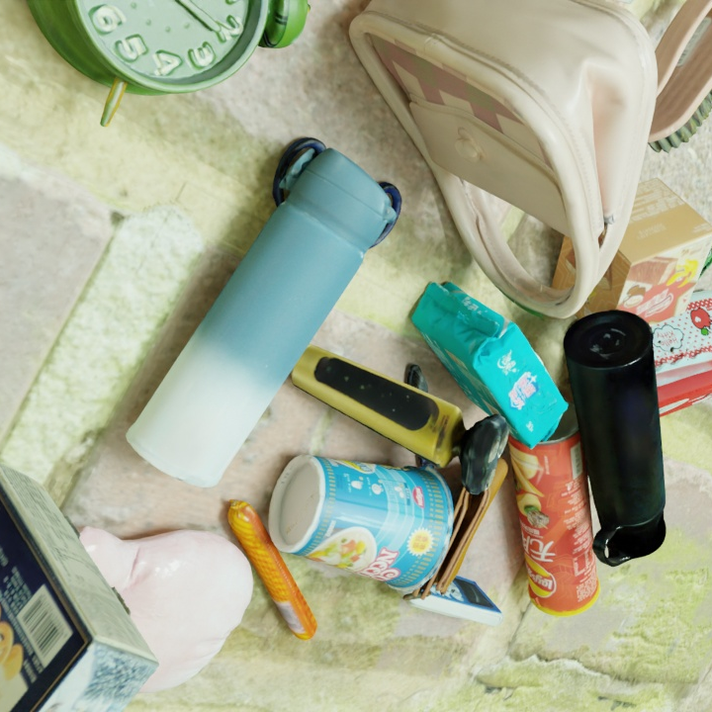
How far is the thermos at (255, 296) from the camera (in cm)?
56.6
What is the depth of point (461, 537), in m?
0.728
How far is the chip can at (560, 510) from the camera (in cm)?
83.7
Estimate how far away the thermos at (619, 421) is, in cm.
75.4
